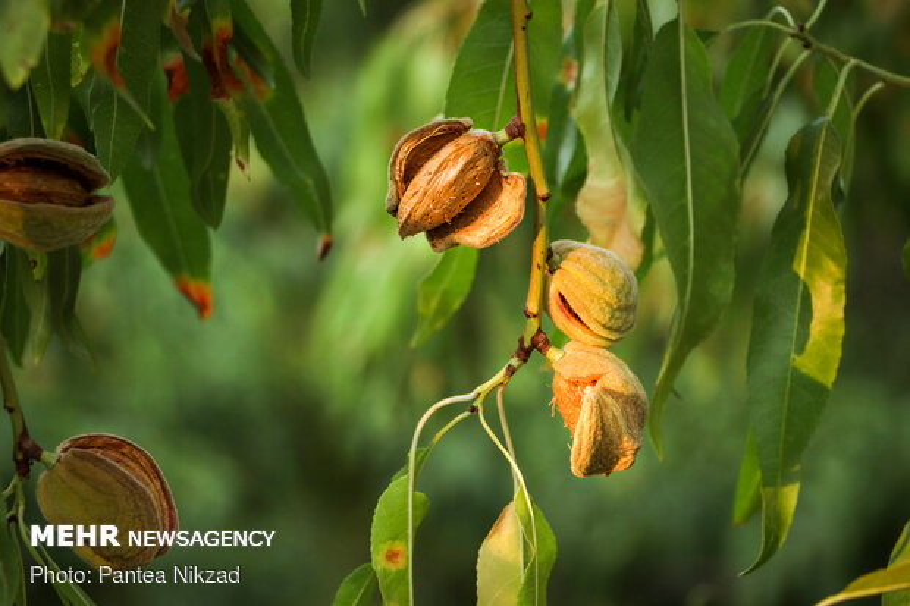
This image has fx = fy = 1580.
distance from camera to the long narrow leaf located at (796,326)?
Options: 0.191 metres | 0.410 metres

0.410 metres

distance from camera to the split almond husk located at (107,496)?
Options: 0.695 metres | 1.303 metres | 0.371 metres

0.371 metres

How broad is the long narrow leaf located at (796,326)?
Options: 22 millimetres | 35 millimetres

22 millimetres

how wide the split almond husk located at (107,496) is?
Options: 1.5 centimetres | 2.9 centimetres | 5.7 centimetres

2.9 centimetres

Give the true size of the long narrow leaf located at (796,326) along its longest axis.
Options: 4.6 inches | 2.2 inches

4.6 inches

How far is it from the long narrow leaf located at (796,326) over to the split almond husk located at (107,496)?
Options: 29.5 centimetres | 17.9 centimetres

17.9 centimetres

